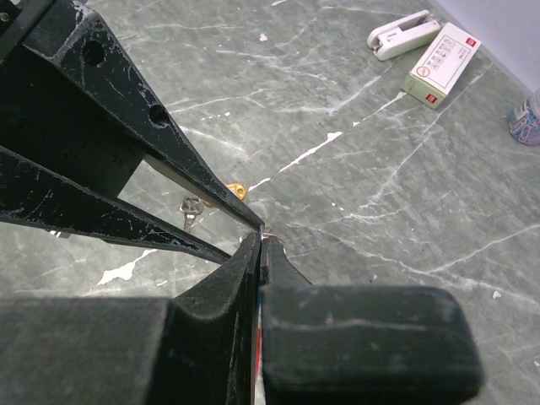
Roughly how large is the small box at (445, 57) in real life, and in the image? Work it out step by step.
Real span ≈ 11.6 cm
Endpoints: (418, 99), (463, 31)
Apparent span = sqrt((463 - 418)^2 + (99 - 31)^2) = 82 px
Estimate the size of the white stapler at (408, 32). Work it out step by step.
Real span ≈ 9.9 cm
Endpoints: (371, 47), (437, 21)
Apparent span = sqrt((437 - 371)^2 + (47 - 21)^2) = 71 px
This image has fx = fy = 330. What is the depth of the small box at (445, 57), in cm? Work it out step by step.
Distance = focal length * real span / apparent span = 330 * 11.6 / 82 = 46.7 cm
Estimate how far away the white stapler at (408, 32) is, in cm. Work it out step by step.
Distance = focal length * real span / apparent span = 330 * 9.9 / 71 = 46.0 cm
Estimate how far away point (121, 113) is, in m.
0.12
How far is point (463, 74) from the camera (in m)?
0.48
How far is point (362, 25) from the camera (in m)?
0.49
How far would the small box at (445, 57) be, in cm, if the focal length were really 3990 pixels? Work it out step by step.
Distance = focal length * real span / apparent span = 3990 * 11.6 / 82 = 564.4 cm
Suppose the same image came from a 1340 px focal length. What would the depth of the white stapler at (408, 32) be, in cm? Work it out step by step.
Distance = focal length * real span / apparent span = 1340 * 9.9 / 71 = 186.8 cm
